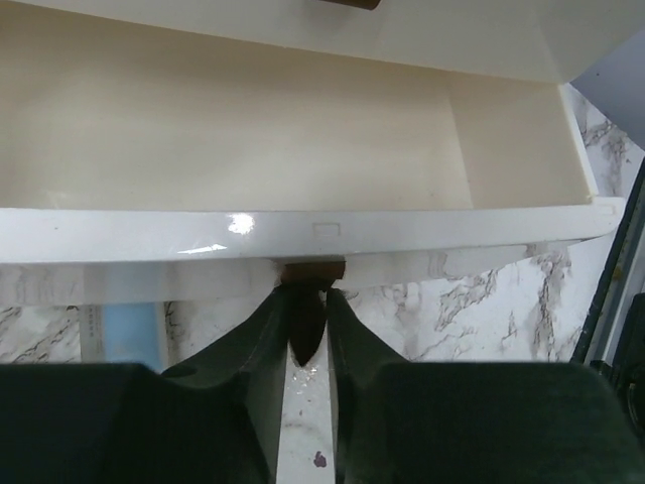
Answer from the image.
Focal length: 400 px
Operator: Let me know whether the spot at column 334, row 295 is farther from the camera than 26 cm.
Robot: no
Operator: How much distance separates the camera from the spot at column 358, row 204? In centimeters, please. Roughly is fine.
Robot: 20 cm from the camera.
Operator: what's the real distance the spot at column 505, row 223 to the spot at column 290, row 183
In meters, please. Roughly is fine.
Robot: That's roughly 0.10 m.
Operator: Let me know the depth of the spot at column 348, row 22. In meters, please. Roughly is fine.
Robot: Looks like 0.12 m.
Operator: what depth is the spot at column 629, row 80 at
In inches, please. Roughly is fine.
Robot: I'd say 16 in.
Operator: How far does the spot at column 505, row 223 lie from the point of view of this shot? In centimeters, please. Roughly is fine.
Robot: Approximately 14 cm.
